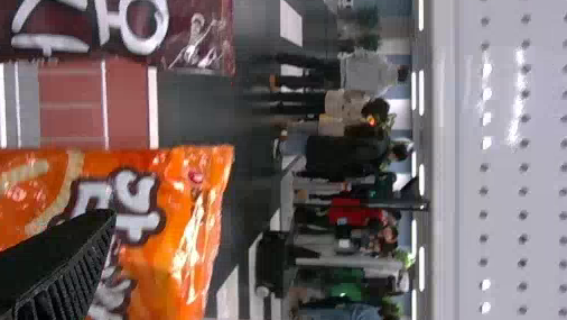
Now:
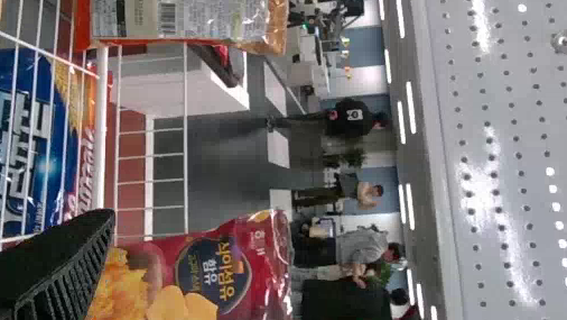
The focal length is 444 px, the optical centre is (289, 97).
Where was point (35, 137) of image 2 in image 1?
out of view
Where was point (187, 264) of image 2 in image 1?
out of view
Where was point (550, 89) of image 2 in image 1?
out of view
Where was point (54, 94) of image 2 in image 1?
out of view
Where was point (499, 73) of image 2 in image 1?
out of view
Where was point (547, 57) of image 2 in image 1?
out of view
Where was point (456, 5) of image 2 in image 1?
out of view
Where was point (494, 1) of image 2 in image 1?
out of view
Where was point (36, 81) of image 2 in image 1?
out of view
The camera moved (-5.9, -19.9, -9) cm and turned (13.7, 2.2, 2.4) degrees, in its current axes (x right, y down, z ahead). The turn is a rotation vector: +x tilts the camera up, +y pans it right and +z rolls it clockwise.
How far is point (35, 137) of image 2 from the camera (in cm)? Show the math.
In image 1: out of view, so can't triangulate
Depth by eye ≈ 44.0 cm
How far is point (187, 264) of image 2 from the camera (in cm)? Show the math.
In image 1: out of view, so can't triangulate
Depth by eye ≈ 37.9 cm
